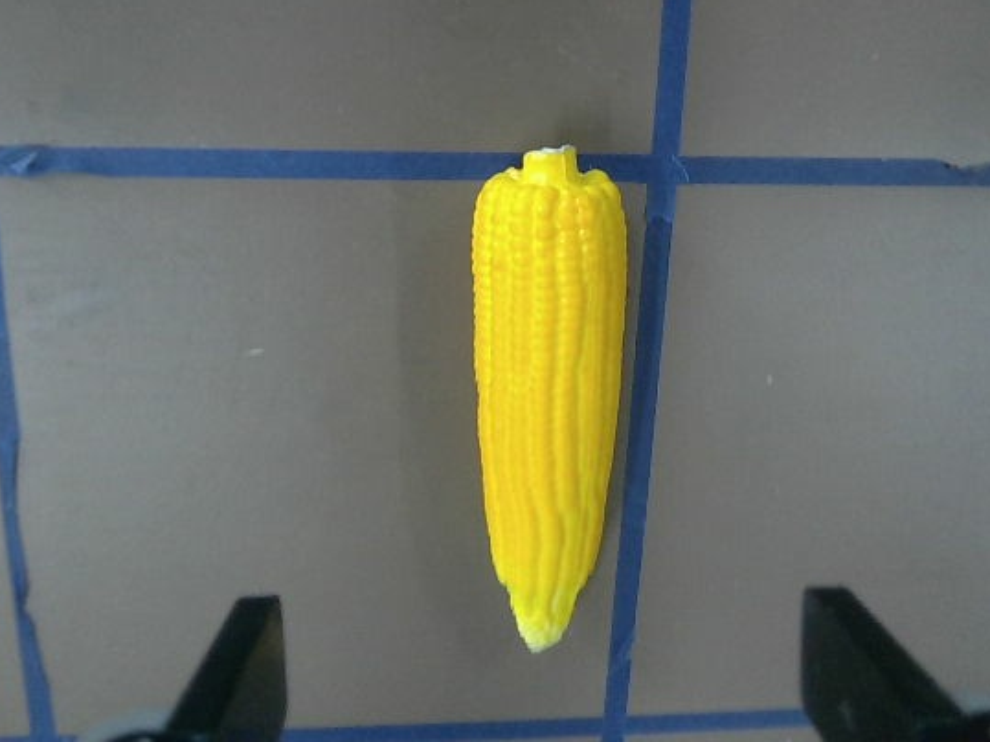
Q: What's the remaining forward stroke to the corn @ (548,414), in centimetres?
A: Roughly 11.4 centimetres.
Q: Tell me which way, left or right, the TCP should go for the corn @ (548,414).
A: Right.
